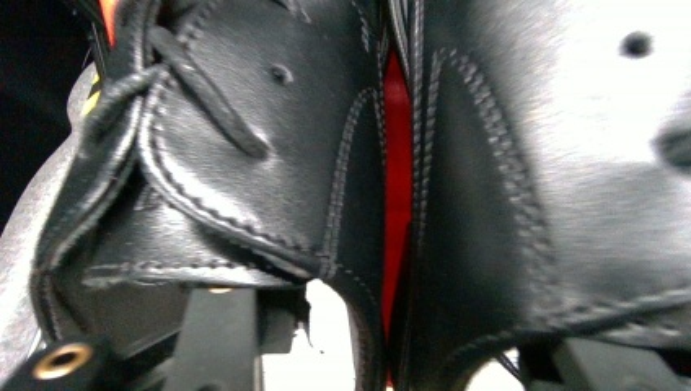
Find the distance between the spot at 35,180 and the camera. Answer: About 129 centimeters
Along the viewing direction, how far away is the spot at 20,219? Answer: About 123 centimeters
Is the spot at 36,165 less than 70 centimeters out from the lens? Answer: No
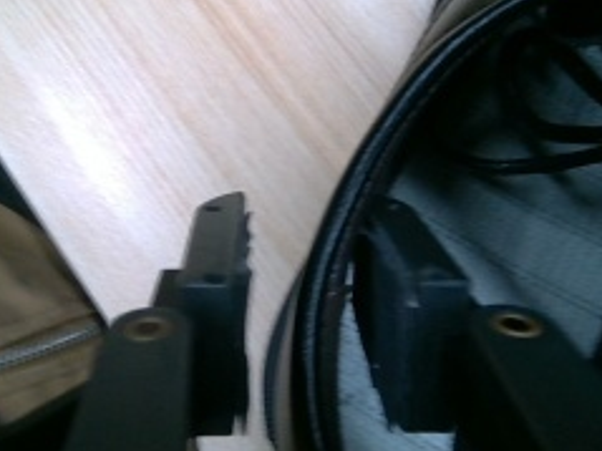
Find the distance between the spot at 474,8 and the camera. Answer: About 8 centimeters
Along the viewing direction, how far away is the spot at 369,61? Answer: About 17 centimeters
Is the spot at 505,66 less than 10 centimeters out from the lens? Answer: No
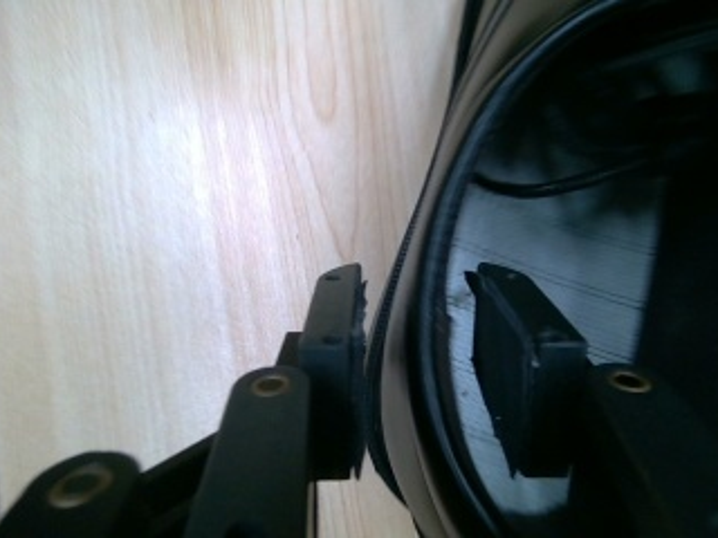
Find the distance between the spot at 353,207 and the camera. Answer: About 16 centimeters
Along the viewing direction, how far away is the spot at 528,424? Answer: About 7 centimeters
Is the spot at 279,122 less than 20 centimeters out from the lens? Answer: Yes
